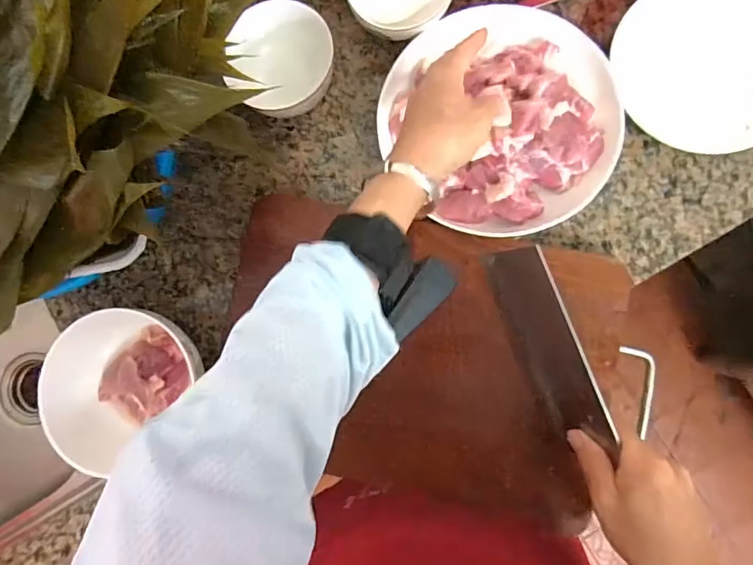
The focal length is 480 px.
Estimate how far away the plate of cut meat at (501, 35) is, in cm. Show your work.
Opposite edges: (376, 121), (625, 121)
Physical size: about 24.1 cm
Size in pixels = 625 - 376 = 249 px
Distance = focal length * physical size / size in pixels = 480 * 24.1 / 249 = 46.5 cm
